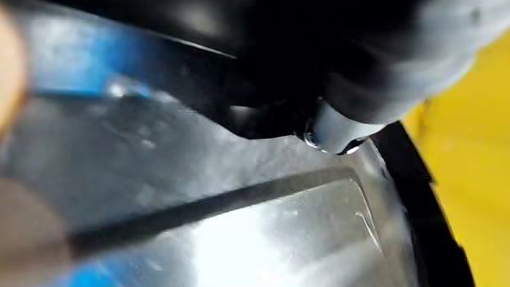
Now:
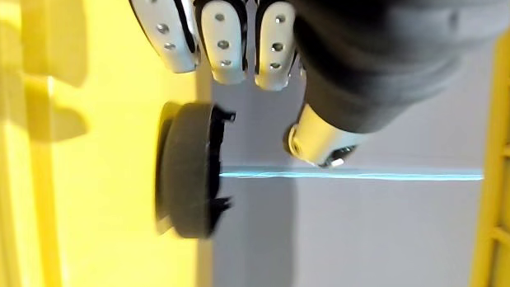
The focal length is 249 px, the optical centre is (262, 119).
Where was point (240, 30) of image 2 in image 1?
moved
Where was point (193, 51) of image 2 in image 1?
moved
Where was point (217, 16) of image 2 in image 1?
moved
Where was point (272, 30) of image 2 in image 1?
moved
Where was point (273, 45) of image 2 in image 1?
moved
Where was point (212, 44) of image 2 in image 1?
moved
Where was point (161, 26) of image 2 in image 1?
moved
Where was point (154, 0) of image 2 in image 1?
moved
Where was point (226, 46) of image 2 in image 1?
moved
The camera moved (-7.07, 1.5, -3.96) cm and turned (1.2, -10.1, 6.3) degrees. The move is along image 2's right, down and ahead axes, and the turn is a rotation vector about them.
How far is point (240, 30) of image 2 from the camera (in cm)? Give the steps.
In image 1: it moved, so can't triangulate
Depth by eye ≈ 12.0 cm
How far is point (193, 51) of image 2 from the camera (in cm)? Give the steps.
In image 1: it moved, so can't triangulate
Depth by eye ≈ 12.7 cm
